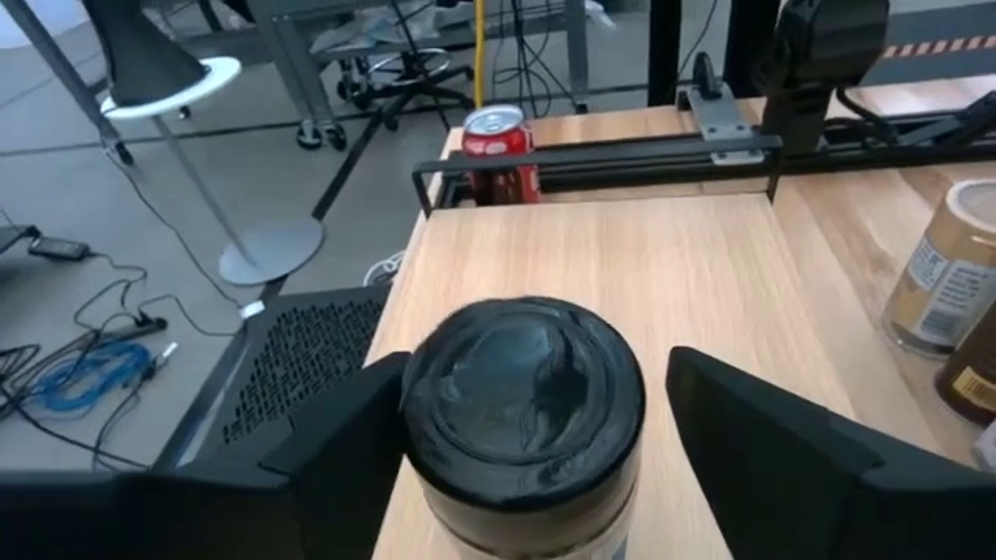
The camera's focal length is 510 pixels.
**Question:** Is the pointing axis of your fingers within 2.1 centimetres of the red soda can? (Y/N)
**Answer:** N

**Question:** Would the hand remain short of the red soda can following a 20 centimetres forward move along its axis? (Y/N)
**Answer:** Y

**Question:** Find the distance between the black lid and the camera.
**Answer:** 8.2 centimetres

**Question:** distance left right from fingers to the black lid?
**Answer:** 0.6 centimetres to the left

